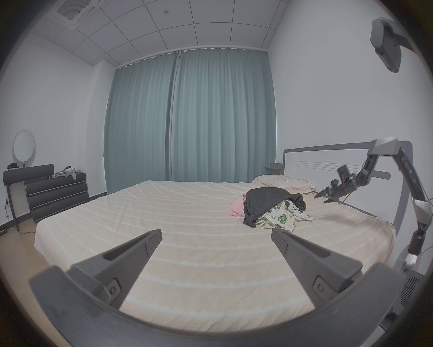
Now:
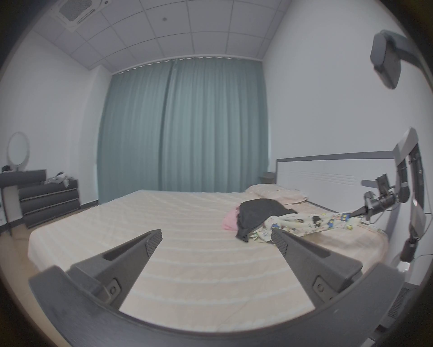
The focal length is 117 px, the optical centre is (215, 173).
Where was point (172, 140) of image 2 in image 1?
[178, 131]
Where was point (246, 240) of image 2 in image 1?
[253, 226]
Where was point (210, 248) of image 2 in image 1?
[217, 233]
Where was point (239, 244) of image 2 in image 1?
[246, 229]
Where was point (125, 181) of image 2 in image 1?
[132, 173]
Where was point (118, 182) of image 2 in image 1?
[125, 174]
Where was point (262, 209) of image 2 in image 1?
[269, 197]
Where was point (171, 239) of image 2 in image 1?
[178, 224]
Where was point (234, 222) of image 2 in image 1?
[241, 209]
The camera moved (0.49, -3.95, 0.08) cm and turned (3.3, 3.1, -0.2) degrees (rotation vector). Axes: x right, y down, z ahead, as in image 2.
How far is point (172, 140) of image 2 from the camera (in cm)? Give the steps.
In image 1: (178, 131)
Lens distortion: small
Corrected for the turn = (178, 131) rotated by (-3.3, -3.1, 0.2) degrees = (172, 138)
Disparity in y = 138 - 140 = -2 px, too small to triangulate
Depth by eye ≈ 175.1 cm
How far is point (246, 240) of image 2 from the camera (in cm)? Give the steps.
In image 1: (253, 226)
Lens distortion: too large to triangulate
Depth by eye ≈ 48.8 cm
